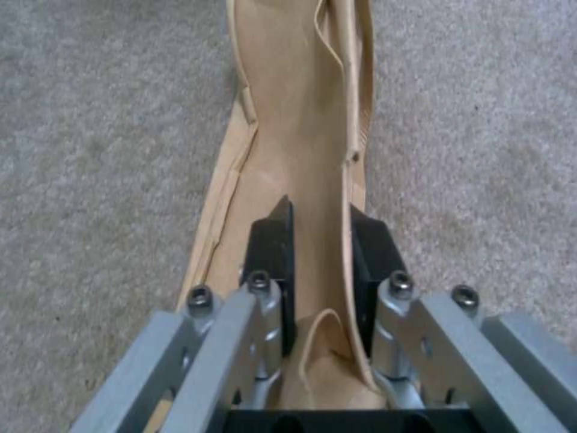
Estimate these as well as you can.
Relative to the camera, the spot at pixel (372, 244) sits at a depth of 9.9 centimeters.
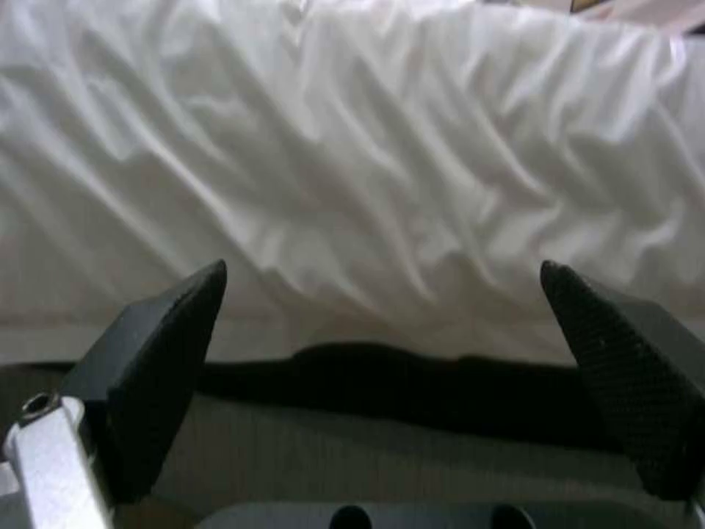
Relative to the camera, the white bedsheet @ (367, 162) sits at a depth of 30.5 centimeters.
